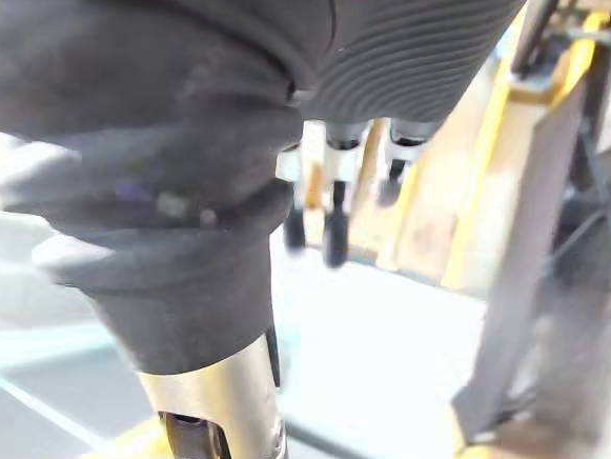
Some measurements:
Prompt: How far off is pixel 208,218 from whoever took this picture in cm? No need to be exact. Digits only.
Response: 6

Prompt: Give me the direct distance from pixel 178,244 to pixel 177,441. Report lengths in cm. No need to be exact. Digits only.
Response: 6

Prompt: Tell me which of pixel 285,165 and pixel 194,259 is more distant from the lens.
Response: pixel 285,165

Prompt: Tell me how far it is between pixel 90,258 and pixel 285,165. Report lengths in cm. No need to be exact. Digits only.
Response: 8

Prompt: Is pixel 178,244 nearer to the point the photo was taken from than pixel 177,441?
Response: Yep

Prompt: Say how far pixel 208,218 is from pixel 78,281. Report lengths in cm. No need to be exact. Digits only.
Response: 3

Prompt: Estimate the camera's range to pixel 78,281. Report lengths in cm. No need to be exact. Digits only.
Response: 6

